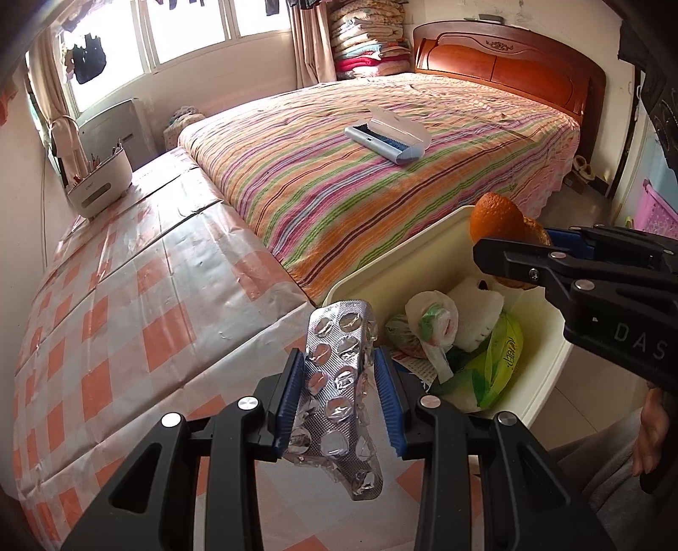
From where the picture was taken, the spot at pixel <264, 170> is about 378mm away.
Judging by eye, the spot at pixel <486, 286> is 274mm from the camera.
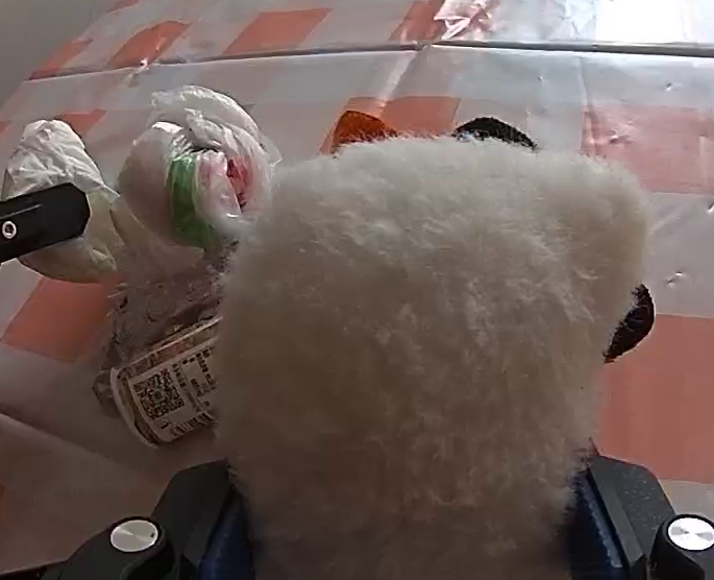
From where the picture was taken, the spot at pixel <333, 7> is about 384mm away.
Judging by eye, the spot at pixel <709, 413> is 156mm from the camera.
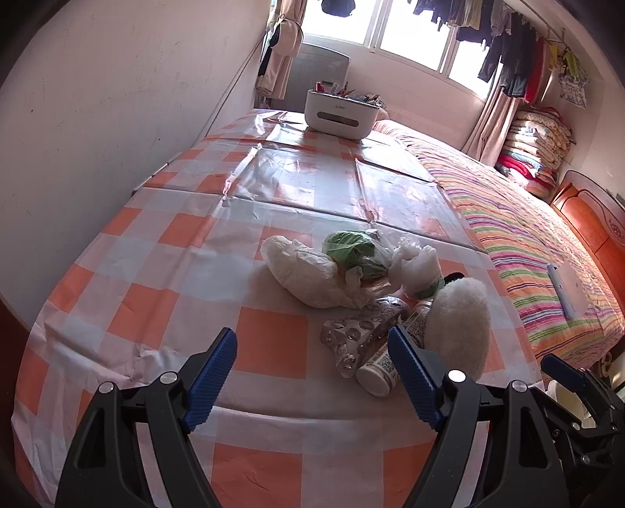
From where the picture was taken, the spot at pixel <457, 182> is about 598mm away.
Judging by eye, the spot at pixel <444, 126> is 2062mm from the camera.
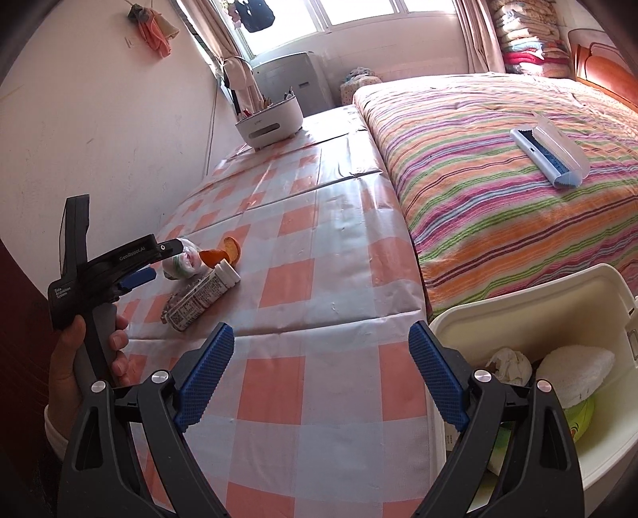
From where the picture was taken, the spot at pixel <318, 193> is about 358mm away.
Judging by eye, the spot at pixel <197, 310> is 249mm from the camera.
